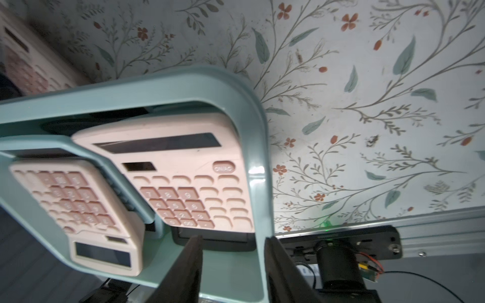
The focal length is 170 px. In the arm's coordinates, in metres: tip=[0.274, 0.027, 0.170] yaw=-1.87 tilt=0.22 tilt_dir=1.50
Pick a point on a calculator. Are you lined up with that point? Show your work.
Calculator: at (66, 184)
Where the gripper would land: (249, 185)
Gap right in the image ≈ -0.176 m
Gap up in the image ≈ -0.020 m
Image right, in the arm's axes = (cos(yaw), sin(yaw)) = (cos(-1.87), sin(-1.87)) = (-0.295, -0.956)
Image up, in the arm's axes = (-sin(yaw), cos(yaw)) = (0.956, -0.295)
Move = gap right · image right + gap up · image up = -0.176 · (-0.295, -0.956) + (-0.020) · (0.956, -0.295) = (0.033, 0.174) m
Target = tip + move = (0.274, 0.027) + (0.033, 0.174) = (0.307, 0.201) m
Distance to move = √(0.033² + 0.174²) = 0.177 m
Lined up (within 0.02 m)? 0.177 ≥ 0.02, so no
